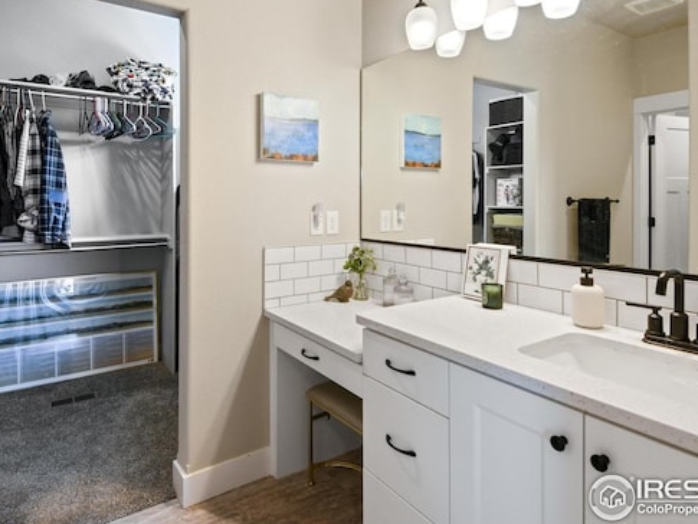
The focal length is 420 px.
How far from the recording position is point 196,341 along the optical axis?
1747 mm

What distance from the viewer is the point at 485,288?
161 cm

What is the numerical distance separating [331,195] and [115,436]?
175 cm

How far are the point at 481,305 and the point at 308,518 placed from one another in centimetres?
109

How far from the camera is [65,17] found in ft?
9.16

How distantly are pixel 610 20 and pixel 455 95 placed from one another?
0.61 meters

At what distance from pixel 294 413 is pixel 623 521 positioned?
139 cm

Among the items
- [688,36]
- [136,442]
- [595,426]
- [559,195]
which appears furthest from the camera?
[136,442]

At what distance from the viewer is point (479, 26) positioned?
1.72m

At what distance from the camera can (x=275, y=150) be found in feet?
6.14

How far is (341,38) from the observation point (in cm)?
209

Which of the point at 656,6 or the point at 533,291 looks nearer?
the point at 656,6

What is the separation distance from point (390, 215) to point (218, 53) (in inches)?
42.9

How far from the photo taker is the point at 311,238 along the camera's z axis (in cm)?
207

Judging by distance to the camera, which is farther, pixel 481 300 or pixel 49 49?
pixel 49 49

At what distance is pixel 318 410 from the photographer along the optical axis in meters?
2.09

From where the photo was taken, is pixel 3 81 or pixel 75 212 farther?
pixel 75 212

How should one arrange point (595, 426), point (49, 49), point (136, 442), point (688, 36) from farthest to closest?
point (49, 49) → point (136, 442) → point (688, 36) → point (595, 426)

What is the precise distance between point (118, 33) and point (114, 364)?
2540 millimetres

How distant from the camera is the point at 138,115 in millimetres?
2828

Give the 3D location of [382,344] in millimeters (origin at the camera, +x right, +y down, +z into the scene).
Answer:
(94, 251, 1337)

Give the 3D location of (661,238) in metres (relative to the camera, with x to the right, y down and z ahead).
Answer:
(0.90, -0.07, 1.33)

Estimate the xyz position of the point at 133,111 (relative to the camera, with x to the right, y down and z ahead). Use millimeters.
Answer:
(-1537, -1069, 2815)
